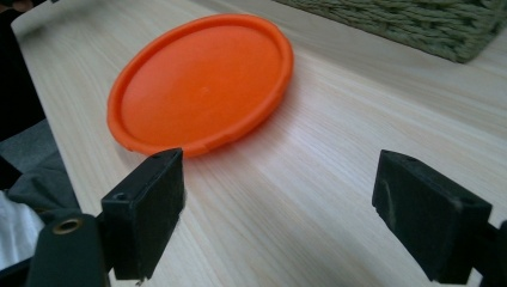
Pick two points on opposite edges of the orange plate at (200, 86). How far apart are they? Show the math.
Actual span ≈ 14.6 cm
Opposite edges: (109, 125), (290, 47)
Apparent span = sqrt((290 - 109)^2 + (125 - 47)^2) = 197 px
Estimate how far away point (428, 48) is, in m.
0.177
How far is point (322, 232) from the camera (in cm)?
13.5
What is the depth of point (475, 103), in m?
0.152
